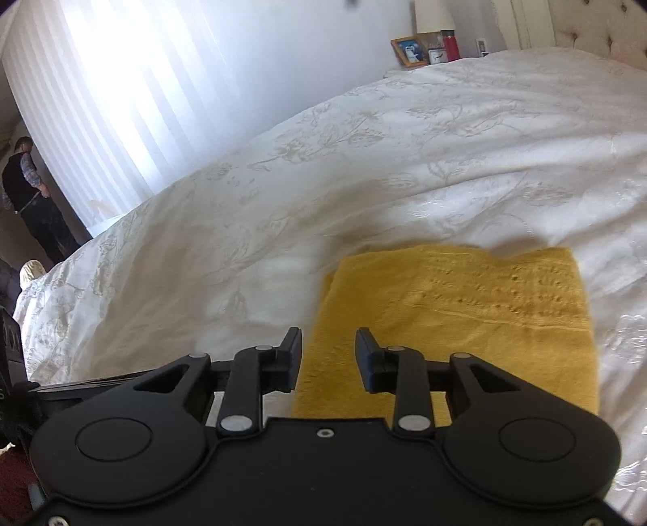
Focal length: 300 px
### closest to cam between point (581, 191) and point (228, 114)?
Point (581, 191).

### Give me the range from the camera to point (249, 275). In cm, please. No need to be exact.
31 cm.

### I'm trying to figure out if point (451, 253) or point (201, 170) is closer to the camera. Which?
Point (451, 253).

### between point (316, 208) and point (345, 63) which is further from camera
Point (345, 63).

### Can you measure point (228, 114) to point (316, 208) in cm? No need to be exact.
102 cm.

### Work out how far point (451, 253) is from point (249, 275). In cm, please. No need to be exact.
20 cm.

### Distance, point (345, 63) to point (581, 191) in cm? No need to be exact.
130 cm.

